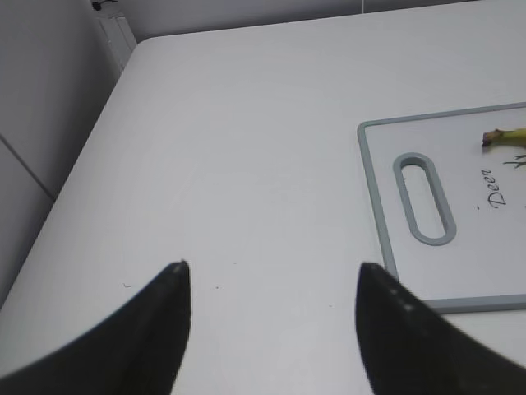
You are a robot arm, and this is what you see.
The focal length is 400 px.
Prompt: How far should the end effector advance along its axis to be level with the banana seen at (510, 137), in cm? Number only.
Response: 30.1

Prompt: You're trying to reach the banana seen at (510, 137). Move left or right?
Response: right

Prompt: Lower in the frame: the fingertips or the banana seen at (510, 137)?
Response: the fingertips

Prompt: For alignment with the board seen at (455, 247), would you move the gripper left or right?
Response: right

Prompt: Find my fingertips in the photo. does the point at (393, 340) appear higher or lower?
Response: lower

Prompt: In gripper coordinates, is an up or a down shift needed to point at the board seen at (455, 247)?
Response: down

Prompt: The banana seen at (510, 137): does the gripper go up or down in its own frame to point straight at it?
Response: down

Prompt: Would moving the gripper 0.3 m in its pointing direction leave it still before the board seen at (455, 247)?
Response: no

